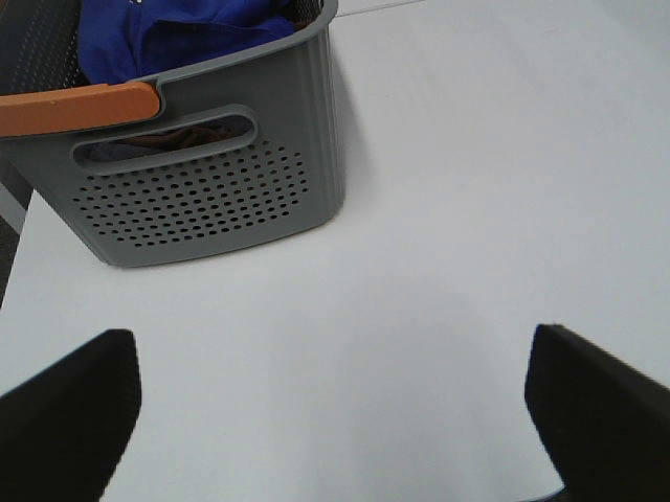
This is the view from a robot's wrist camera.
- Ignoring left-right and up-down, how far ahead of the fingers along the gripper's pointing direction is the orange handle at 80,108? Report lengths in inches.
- 8.1 in
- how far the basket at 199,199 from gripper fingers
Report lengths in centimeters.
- 29.2 cm
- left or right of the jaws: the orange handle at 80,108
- Left
